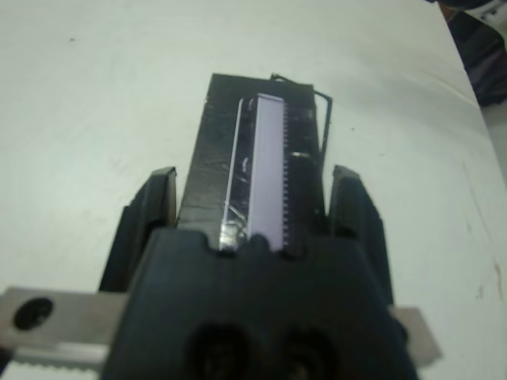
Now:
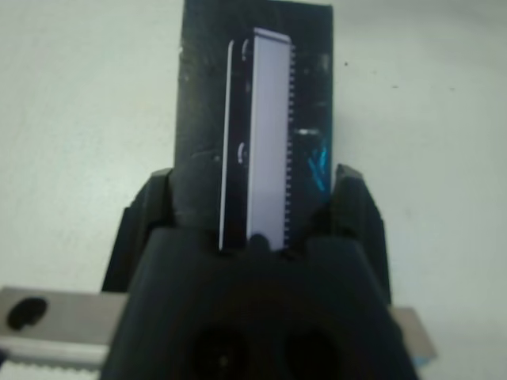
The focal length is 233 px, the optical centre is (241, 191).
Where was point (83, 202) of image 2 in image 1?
[150, 153]
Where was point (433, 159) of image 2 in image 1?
[403, 212]
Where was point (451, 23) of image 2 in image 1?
[430, 133]
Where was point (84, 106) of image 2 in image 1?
[170, 93]
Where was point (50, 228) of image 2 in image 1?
[118, 161]
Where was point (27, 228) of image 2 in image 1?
[99, 154]
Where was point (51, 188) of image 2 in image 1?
[128, 135]
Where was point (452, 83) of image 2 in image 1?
[423, 169]
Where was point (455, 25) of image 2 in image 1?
[432, 135]
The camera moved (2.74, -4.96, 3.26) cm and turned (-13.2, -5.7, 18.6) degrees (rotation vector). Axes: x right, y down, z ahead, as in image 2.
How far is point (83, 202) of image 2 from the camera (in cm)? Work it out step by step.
In image 1: (150, 153)
Lens distortion: small
Without the rotation = (150, 153) rotated by (13.2, 5.7, -18.6) degrees = (156, 127)
Disparity in y = 127 - 202 = -75 px
Pixels from centre = 127 - 191 = -64 px
Depth = (focal length * move down - pixels from centre * move ahead) / disparity = (233 * (-4.96) - (-64) * 3.26) / (-75) = (-1155.68 - (-208.64)) / (-75) = -947.04 / (-75) = 12.6 cm
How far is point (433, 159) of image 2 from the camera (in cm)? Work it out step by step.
In image 1: (403, 212)
Lens distortion: small
Without the rotation = (403, 212) rotated by (13.2, 5.7, -18.6) degrees = (435, 95)
Disparity in y = 95 - 159 = -64 px
Pixels from centre = 95 - 191 = -96 px
Depth = (focal length * move down - pixels from centre * move ahead) / disparity = (233 * (-4.96) - (-96) * 3.26) / (-64) = (-1155.68 - (-312.96)) / (-64) = -842.72 / (-64) = 13.2 cm
